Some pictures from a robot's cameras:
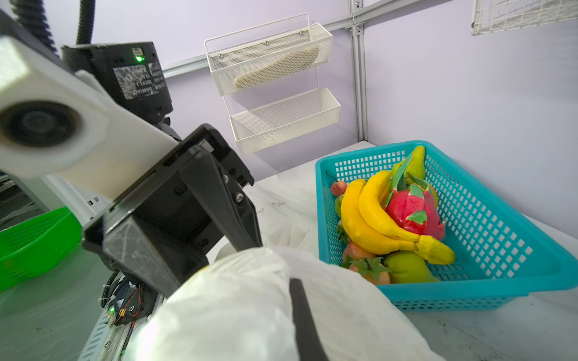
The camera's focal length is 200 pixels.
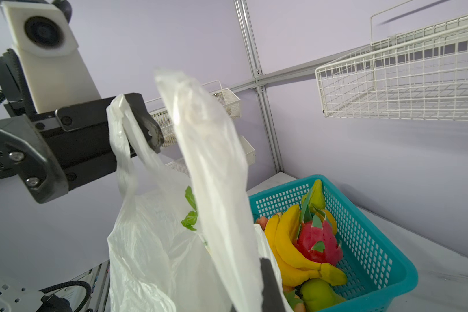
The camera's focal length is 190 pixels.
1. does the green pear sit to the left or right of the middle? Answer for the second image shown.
right
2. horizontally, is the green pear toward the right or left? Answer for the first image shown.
right
